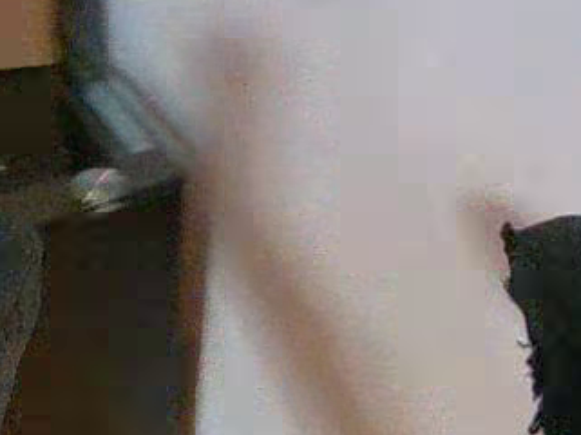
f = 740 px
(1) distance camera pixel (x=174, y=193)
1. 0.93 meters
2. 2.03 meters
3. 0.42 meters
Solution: 3.
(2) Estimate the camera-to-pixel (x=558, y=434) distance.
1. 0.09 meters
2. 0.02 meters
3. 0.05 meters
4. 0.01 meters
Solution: 1.
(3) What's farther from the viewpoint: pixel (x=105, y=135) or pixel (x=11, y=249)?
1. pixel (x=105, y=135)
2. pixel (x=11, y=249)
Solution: 1.
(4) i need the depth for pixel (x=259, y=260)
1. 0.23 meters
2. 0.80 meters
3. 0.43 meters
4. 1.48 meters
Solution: 3.
